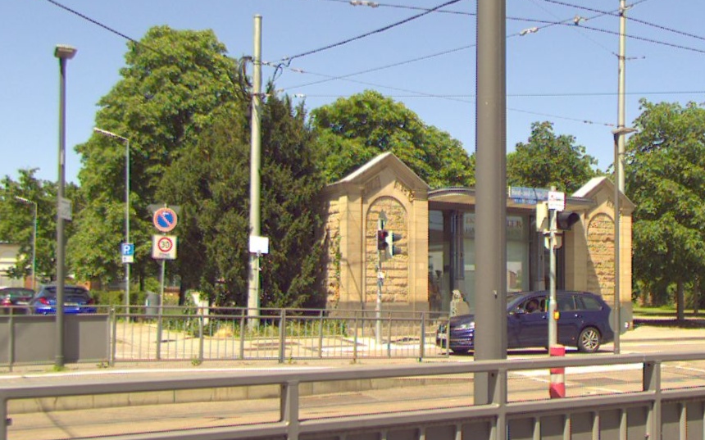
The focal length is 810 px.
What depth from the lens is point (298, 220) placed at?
2419cm

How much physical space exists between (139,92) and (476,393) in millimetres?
33044

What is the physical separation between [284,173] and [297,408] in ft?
49.2

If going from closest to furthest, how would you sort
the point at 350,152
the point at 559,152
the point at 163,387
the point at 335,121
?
1. the point at 163,387
2. the point at 559,152
3. the point at 350,152
4. the point at 335,121

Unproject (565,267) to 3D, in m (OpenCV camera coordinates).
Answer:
(7.58, 1.63, 28.33)

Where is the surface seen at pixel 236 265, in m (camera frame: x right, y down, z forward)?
(-3.37, 1.28, 23.72)

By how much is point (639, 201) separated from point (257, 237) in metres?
16.7

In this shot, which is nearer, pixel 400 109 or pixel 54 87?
pixel 54 87

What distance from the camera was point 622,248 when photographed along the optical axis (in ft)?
96.8

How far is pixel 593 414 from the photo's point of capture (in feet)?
29.8

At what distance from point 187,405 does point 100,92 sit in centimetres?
3421

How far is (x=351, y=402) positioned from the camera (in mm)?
10034

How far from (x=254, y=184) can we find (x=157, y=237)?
10.7ft

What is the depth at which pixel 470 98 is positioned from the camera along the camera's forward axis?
104 inches

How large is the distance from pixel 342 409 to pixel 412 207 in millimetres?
15975

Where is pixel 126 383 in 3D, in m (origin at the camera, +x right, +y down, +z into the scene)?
(-2.83, 1.97, 10.20)

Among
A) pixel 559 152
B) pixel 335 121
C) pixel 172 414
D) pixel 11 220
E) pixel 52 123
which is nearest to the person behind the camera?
pixel 172 414

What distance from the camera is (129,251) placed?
121ft

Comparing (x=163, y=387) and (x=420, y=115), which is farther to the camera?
(x=420, y=115)

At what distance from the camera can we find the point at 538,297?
65.3 ft

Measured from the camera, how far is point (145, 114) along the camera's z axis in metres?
37.3

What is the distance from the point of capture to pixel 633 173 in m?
34.1

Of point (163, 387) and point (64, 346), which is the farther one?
point (64, 346)
